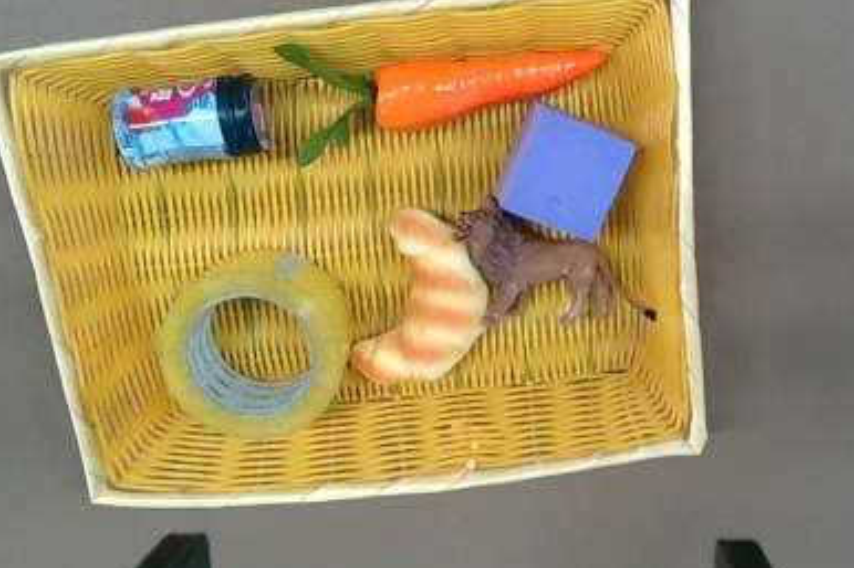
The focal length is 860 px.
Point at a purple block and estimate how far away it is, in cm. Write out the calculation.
Position in the image: (563, 173)
Opposite edges: (511, 151), (615, 194)
Apparent size = √((615 − 511)² + (194 − 151)²) = 113 px
True size ≈ 6.5 cm
Distance = focal length × true size ÷ apparent size = 860 × 6.5 ÷ 113 = 49.5 cm
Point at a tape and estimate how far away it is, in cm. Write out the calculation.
Position in the image: (228, 401)
Opposite edges: (171, 390), (346, 303)
Apparent size = √((346 − 171)² + (390 − 303)²) = 195 px
True size ≈ 11.7 cm
Distance = focal length × true size ÷ apparent size = 860 × 11.7 ÷ 195 = 51.6 cm
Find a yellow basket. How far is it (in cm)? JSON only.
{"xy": [549, 398], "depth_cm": 57.1}
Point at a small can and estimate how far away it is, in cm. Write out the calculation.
Position in the image: (215, 118)
Opposite edges: (114, 132), (266, 112)
Apparent size = √((266 − 114)² + (132 − 112)²) = 153 px
True size ≈ 8.6 cm
Distance = focal length × true size ÷ apparent size = 860 × 8.6 ÷ 153 = 48.3 cm
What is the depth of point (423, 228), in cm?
53.5
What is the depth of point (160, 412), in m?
0.578
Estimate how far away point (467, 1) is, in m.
0.466
